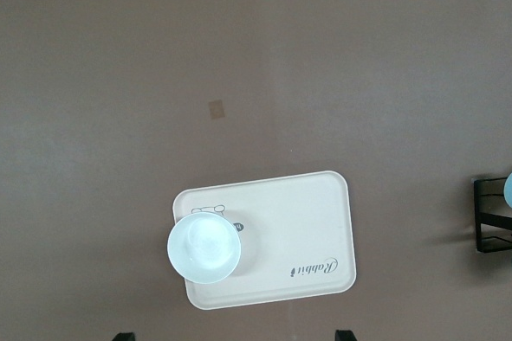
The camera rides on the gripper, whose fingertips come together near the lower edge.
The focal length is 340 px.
Prompt: Lateral offset, tool tip to the white bowl seen at [204, 241], in centimeters? Format: JSON Use signs: + is right.
Response: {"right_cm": -8.3}

Prompt: How far forward along the tool axis does the white bowl seen at [204, 241] sit relative to the gripper's fingertips, in centimeters? Format: JSON
Response: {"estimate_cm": 41.6}

